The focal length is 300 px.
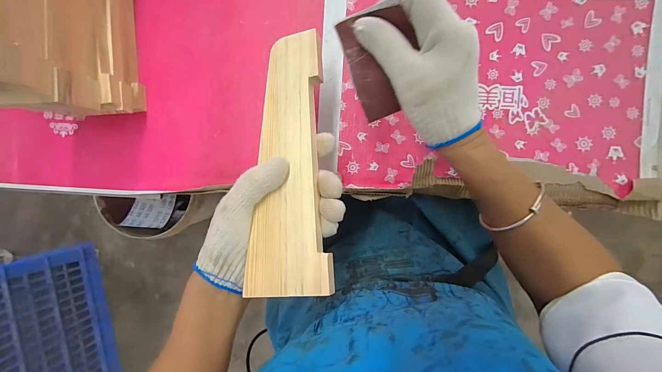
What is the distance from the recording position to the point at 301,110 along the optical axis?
0.28 meters

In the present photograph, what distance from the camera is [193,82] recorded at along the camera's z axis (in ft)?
1.28

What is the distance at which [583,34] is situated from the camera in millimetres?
363

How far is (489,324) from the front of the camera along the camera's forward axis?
0.717ft

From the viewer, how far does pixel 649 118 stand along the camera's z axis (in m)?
0.36

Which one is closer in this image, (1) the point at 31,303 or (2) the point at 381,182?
(2) the point at 381,182

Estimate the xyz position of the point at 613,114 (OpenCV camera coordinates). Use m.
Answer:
(0.344, -0.087, 0.365)

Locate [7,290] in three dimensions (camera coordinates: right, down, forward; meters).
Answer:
(-0.969, 0.312, 0.898)

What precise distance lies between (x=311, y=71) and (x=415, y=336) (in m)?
0.24

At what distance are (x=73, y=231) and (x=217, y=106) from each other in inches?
45.14

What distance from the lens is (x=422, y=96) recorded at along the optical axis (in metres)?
0.24

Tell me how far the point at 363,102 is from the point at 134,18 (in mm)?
329

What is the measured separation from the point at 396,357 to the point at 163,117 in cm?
38.5

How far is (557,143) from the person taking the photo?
14.59 inches

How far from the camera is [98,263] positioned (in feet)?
3.85

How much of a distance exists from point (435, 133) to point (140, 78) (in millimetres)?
374

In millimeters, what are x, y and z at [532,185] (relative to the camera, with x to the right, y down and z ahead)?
(188, 0, 280)

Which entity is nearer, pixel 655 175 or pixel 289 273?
pixel 289 273

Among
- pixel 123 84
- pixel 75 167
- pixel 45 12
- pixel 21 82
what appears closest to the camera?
pixel 21 82

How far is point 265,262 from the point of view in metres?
0.26

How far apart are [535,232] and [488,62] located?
22.2 cm

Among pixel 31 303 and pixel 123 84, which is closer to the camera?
pixel 123 84

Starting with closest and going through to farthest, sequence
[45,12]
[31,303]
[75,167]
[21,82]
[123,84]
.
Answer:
1. [21,82]
2. [45,12]
3. [123,84]
4. [75,167]
5. [31,303]
